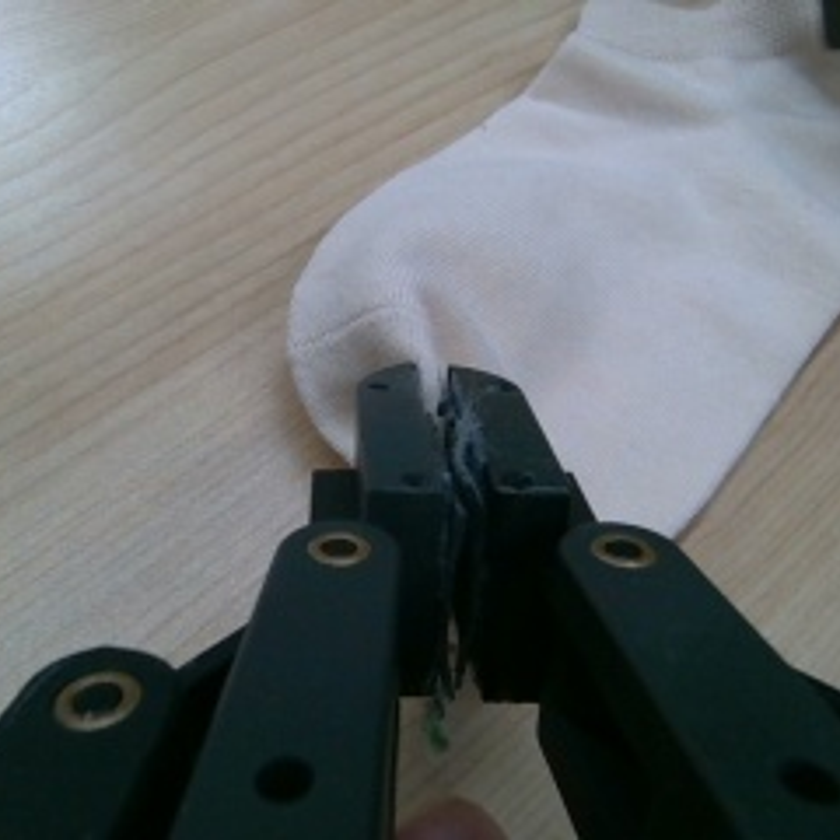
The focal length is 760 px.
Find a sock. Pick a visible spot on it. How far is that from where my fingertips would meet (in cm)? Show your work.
Where the fingertips would meet: at (422, 470), depth ≈ 11.4 cm
Sock: at (621, 253), depth ≈ 14.6 cm
Ahead = object depth - fingertip depth = 14.6 - 11.4 = 3.2 cm
Right of the fingertips ≈ 4.1 cm
Down from the fingertips ≈ -4.0 cm
Straight-line distance = sqrt(ahead^2 + right^2 + down^2) = sqrt(3.2^2 + 4.1^2 + (-4.0)^2) = 6.6 cm
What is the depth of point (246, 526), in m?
0.114
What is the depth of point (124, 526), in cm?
11.2
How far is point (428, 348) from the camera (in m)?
0.110
